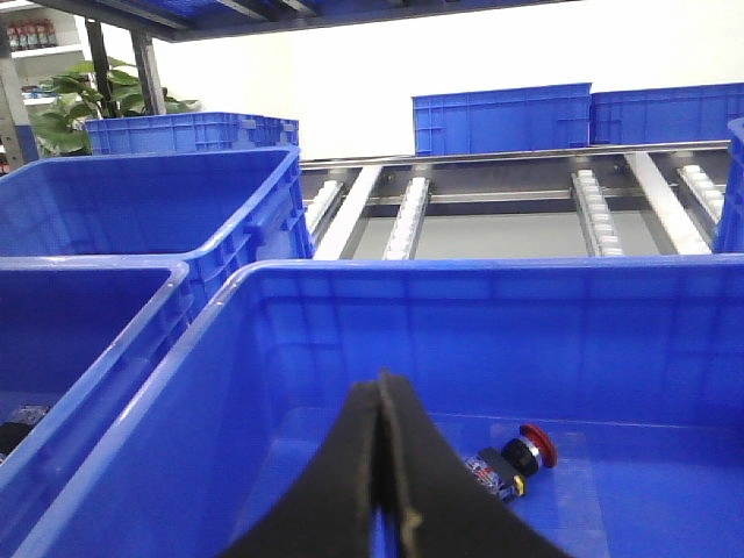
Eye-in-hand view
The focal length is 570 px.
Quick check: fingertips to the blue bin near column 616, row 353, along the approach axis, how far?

313 millimeters

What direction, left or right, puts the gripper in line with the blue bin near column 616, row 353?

right

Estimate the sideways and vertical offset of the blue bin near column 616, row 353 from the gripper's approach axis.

194 millimeters right; 158 millimeters down

